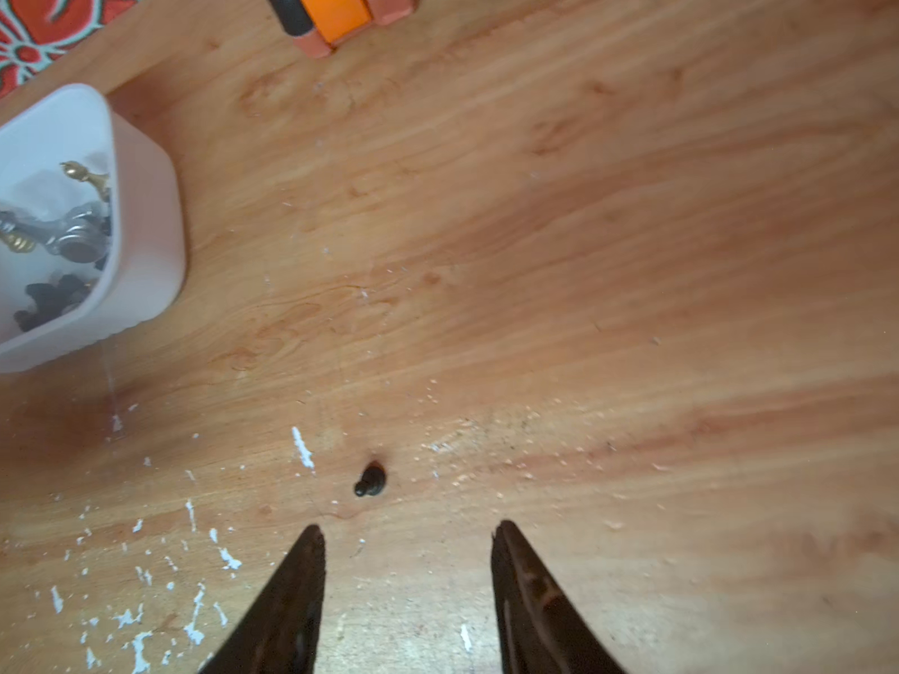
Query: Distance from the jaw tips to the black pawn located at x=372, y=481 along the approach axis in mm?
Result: About 102 mm, forward only.
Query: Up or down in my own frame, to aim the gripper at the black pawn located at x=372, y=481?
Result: Move the gripper down.
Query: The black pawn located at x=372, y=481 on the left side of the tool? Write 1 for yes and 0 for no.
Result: 1
